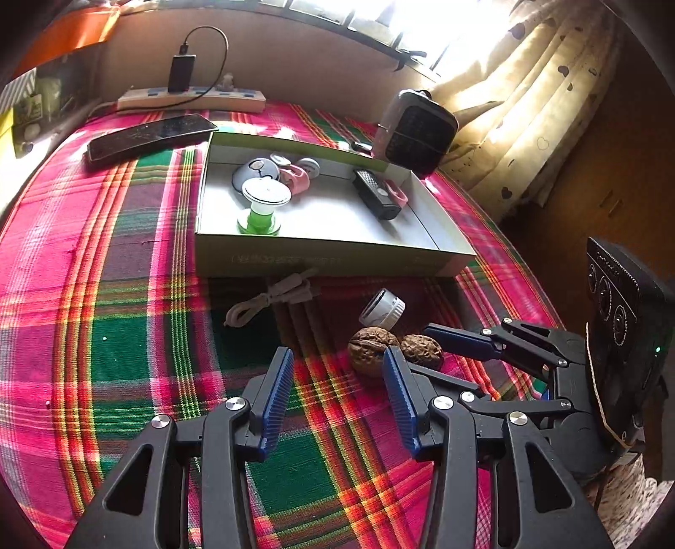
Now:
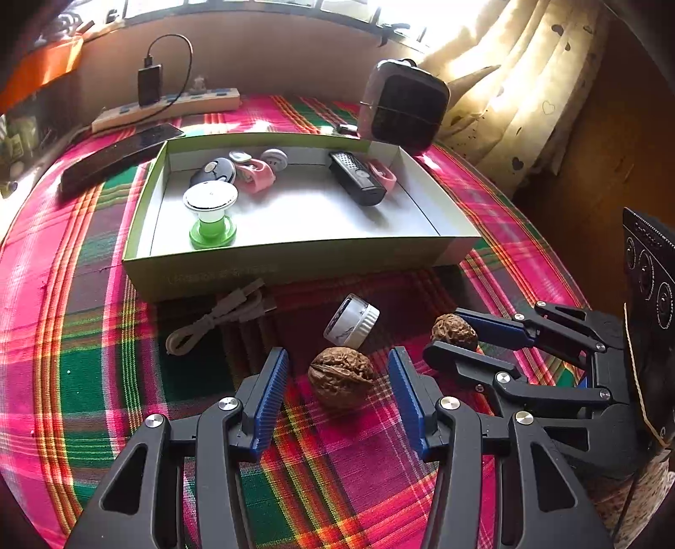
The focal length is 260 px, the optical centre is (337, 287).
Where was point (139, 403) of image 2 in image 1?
[190, 371]
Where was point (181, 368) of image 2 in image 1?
[236, 340]
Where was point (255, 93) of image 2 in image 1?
[276, 99]
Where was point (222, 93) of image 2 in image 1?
[250, 95]
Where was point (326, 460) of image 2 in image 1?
[363, 422]
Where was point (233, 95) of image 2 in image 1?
[259, 98]
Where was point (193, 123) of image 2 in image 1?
[221, 119]
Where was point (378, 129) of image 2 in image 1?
[392, 151]
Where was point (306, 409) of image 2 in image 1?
[345, 379]
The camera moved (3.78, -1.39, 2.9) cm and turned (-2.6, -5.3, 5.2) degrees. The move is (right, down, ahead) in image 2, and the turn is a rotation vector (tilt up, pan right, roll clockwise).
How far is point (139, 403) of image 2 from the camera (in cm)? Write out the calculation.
In image 1: (190, 371)
Lens distortion: too large to triangulate
Estimated depth ≈ 9.0 cm
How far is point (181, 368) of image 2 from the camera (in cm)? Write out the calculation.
In image 1: (236, 340)
Lens distortion: too large to triangulate
Estimated depth ≈ 10.8 cm
